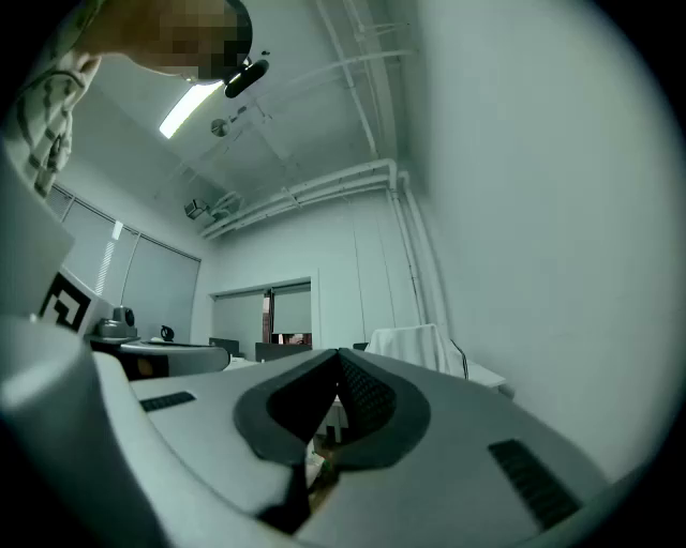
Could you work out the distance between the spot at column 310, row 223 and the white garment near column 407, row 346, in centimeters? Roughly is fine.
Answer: 194
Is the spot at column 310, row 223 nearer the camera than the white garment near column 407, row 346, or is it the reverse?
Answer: white garment near column 407, row 346
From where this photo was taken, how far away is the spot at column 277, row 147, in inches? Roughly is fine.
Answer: 72
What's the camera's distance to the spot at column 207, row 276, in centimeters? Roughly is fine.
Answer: 244
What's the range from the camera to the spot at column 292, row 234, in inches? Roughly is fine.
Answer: 86
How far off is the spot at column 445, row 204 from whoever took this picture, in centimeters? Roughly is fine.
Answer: 137
